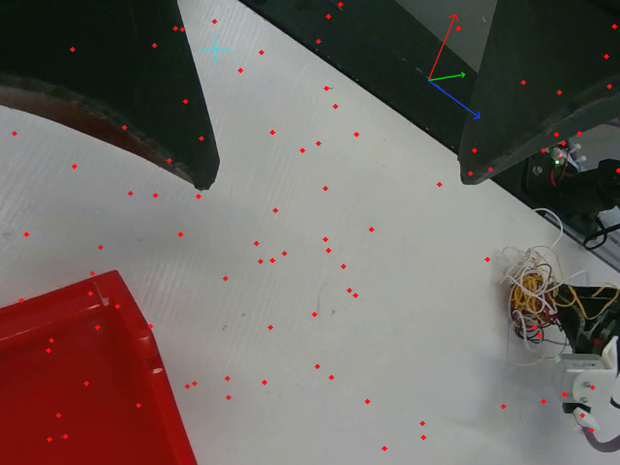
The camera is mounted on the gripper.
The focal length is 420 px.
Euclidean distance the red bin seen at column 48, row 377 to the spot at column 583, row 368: 17.6 inches
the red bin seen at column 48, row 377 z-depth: 10.7 inches
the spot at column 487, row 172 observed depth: 4.9 inches
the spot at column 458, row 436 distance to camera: 17.4 inches
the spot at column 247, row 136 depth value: 14.4 inches
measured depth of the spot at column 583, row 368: 15.3 inches
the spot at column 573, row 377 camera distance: 15.1 inches
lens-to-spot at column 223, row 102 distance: 14.1 inches
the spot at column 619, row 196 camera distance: 20.3 inches
